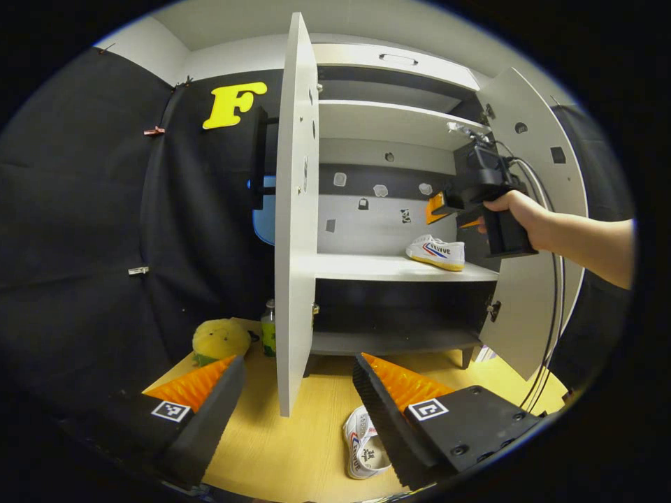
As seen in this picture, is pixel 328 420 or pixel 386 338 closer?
pixel 328 420

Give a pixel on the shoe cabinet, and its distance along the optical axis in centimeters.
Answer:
(404, 209), 70.9 centimeters

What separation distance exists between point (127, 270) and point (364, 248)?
91.2 cm

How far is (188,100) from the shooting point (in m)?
0.652

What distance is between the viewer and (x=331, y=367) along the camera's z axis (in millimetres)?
561

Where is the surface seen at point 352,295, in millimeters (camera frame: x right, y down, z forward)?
(60, 163, 728)

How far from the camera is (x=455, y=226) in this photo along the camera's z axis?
0.713 metres

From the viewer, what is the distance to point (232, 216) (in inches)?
30.58

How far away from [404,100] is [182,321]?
1.354m

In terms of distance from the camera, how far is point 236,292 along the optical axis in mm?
819

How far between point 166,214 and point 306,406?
0.928 meters

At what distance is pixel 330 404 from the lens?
40.7 cm

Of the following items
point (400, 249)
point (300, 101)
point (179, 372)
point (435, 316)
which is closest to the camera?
point (300, 101)

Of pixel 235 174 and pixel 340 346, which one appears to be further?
pixel 235 174

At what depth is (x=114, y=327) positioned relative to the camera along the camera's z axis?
18.97 inches

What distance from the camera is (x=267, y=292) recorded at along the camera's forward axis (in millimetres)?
835

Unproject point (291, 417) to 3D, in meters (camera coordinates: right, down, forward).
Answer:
(-0.075, 0.410, 0.350)

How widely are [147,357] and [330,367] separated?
83.0 centimetres

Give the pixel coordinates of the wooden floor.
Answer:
(284, 447)
